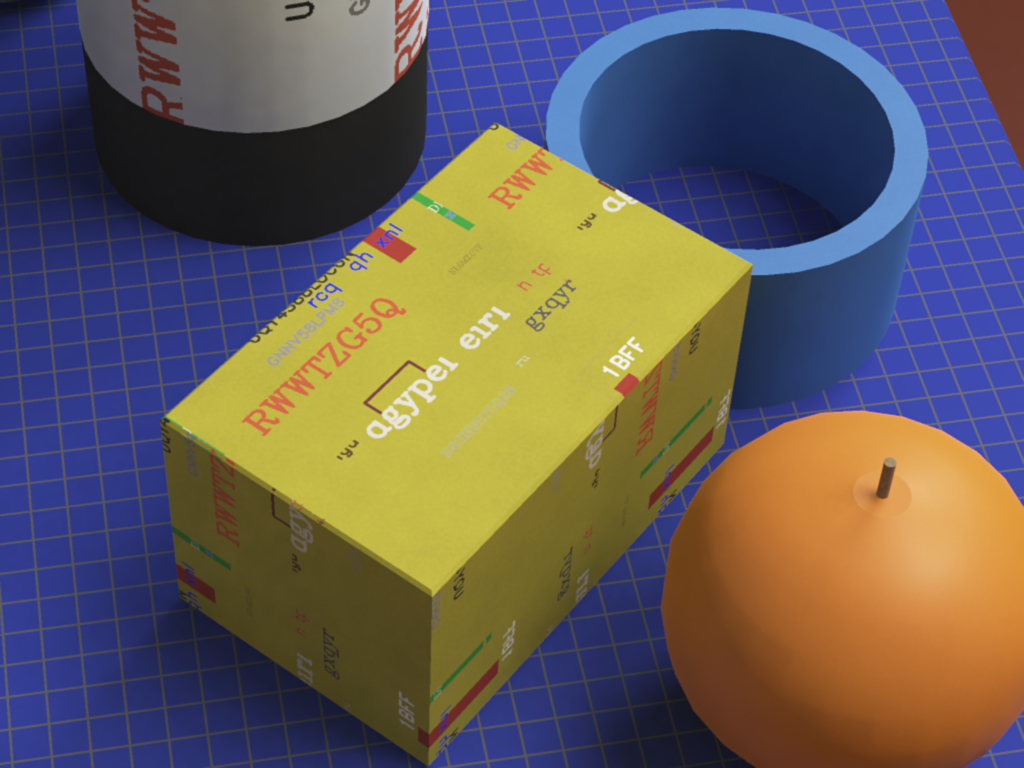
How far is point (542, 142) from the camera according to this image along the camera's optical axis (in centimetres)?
65.5

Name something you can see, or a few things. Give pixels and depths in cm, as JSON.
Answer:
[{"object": "box", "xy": [454, 435], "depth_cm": 50.6}]

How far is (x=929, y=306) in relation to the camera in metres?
0.622

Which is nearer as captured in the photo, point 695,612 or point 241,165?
point 695,612

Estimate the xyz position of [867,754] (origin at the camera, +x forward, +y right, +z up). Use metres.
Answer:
(0.486, 0.070, -0.073)

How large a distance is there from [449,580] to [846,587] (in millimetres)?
78

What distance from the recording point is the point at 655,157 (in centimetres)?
64.5

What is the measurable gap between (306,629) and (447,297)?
0.077 metres

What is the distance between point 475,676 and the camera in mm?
525

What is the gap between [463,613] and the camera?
0.500 metres

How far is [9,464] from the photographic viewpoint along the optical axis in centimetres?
57.8

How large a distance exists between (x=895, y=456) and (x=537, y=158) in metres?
0.117

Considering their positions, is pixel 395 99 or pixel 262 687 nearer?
pixel 262 687

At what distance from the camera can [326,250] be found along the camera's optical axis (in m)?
0.627

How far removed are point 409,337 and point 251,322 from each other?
97mm

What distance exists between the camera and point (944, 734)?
486 mm

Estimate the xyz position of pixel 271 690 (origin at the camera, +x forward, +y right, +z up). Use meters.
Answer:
(0.541, -0.053, -0.067)

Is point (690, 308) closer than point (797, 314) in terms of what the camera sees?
Yes
